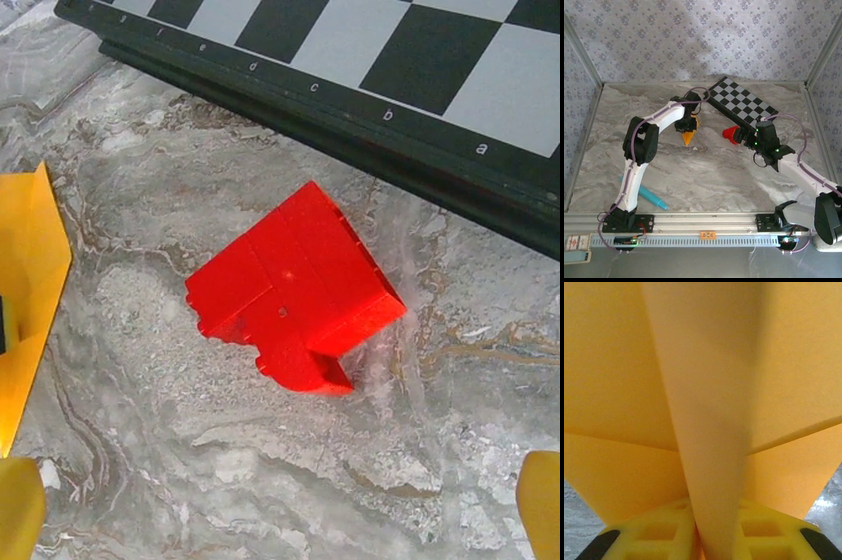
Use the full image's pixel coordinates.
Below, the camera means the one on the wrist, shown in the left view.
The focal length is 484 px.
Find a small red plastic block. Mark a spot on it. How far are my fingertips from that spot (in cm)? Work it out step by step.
Where the fingertips would meet: at (282, 479), depth ≈ 9.3 cm
Small red plastic block: at (295, 286), depth ≈ 19.9 cm
Ahead = object depth - fingertip depth = 19.9 - 9.3 = 10.6 cm
Right of the fingertips ≈ 0.7 cm
Down from the fingertips ≈ -3.9 cm
Straight-line distance = sqrt(ahead^2 + right^2 + down^2) = sqrt(10.6^2 + 0.7^2 + (-3.9)^2) = 11.3 cm
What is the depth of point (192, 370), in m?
0.254
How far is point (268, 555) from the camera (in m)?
0.210
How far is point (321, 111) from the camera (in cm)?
20.3
